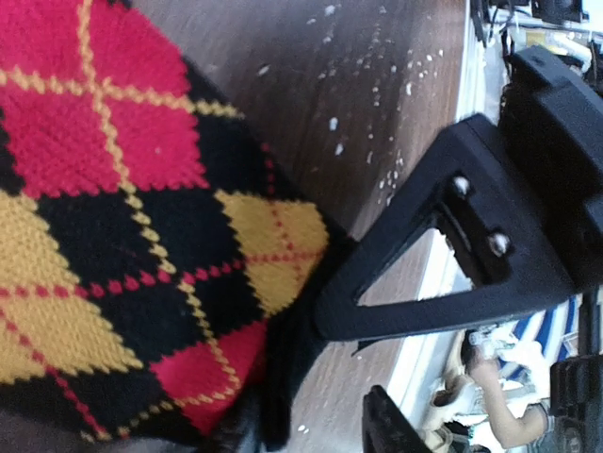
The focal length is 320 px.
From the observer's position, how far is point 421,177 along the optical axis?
0.094 metres

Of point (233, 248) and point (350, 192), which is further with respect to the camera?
point (350, 192)

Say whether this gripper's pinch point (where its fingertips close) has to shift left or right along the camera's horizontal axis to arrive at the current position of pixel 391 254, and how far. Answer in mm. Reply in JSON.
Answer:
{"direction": "right", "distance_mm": 25}

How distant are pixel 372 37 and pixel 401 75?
3.5 centimetres

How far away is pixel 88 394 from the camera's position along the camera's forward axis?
0.156 ft

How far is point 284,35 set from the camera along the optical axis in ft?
0.249

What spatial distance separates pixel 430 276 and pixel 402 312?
0.178 m

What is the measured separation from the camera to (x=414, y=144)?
0.168m

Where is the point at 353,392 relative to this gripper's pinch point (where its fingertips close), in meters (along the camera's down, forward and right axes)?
(0.038, 0.076, 0.025)

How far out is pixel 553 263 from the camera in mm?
69

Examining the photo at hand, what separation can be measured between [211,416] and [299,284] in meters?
0.046

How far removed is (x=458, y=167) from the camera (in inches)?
3.48

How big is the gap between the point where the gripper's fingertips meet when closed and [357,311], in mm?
33

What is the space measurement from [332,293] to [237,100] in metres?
0.064

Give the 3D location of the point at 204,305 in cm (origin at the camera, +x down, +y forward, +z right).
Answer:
(1.6, 6.8, -2.4)

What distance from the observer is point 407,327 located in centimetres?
8.7

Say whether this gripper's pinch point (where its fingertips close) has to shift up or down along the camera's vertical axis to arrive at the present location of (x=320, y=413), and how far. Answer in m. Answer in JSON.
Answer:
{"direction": "down", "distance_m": 0.035}

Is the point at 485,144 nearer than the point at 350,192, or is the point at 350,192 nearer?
the point at 485,144

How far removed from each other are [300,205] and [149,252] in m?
0.044

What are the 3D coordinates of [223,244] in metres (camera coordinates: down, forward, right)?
(0.002, 0.070, -0.019)

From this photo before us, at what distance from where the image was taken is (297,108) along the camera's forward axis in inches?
3.42

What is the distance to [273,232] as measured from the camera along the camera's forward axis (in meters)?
0.081

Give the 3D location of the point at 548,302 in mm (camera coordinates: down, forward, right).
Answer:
(18, 67, 64)

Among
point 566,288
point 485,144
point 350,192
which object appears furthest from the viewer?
point 350,192

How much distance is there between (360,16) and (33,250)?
0.416 ft

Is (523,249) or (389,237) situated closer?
(523,249)

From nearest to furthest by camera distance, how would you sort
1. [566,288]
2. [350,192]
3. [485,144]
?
1. [566,288]
2. [485,144]
3. [350,192]
